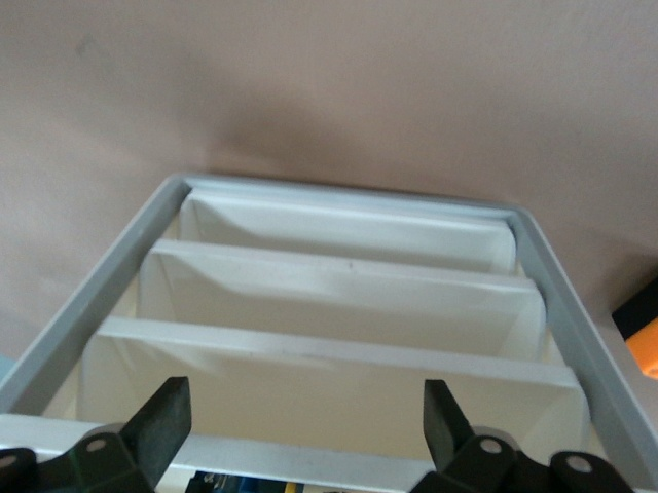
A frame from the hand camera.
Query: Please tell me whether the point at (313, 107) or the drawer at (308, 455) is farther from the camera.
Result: The point at (313, 107).
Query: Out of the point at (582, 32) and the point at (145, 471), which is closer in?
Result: The point at (145, 471).
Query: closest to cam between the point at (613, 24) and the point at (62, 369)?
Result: The point at (62, 369).
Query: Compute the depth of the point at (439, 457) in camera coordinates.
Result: 12.9 cm.
